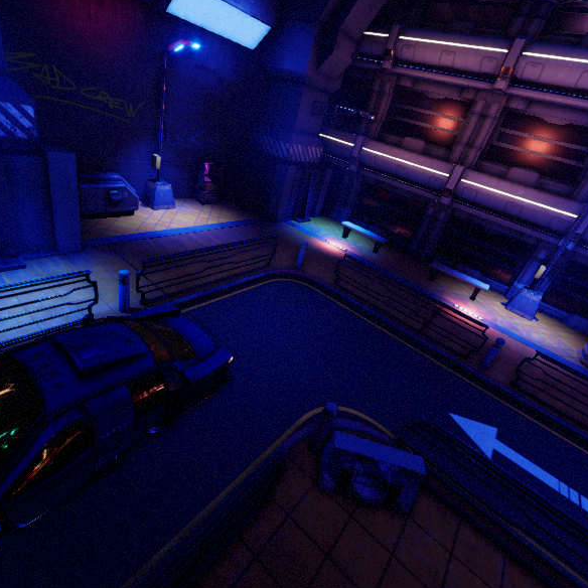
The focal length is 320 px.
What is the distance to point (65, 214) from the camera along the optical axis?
28.2 feet

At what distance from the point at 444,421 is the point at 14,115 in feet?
40.1

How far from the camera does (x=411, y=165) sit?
49.8 ft

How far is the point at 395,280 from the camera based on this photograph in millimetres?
10271

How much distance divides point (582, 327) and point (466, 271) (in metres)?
4.96

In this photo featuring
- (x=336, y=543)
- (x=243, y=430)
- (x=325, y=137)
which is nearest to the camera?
(x=336, y=543)

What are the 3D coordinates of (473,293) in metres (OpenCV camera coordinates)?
(7.59, -0.04, 13.67)

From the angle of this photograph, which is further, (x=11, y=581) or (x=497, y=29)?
(x=497, y=29)

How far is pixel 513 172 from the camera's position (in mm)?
13664

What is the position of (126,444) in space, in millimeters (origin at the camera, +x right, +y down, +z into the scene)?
(-2362, 2111, 4577)

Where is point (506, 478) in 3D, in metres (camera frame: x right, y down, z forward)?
(3.14, 2.72, 4.85)

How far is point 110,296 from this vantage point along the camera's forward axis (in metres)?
8.03

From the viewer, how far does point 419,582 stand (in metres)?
4.55

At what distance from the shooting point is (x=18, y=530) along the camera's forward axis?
4080 mm

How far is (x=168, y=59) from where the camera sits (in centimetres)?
1152

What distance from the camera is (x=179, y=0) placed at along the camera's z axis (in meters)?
11.0

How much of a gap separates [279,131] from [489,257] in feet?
38.6

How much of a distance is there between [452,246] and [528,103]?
6.45 m

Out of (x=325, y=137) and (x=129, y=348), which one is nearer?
(x=129, y=348)

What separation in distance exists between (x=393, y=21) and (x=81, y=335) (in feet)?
60.3

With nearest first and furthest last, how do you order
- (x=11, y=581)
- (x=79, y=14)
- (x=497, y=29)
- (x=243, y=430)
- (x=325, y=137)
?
(x=11, y=581)
(x=243, y=430)
(x=79, y=14)
(x=497, y=29)
(x=325, y=137)

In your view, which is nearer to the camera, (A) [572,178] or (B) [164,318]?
(B) [164,318]

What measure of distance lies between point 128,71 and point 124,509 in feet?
44.0
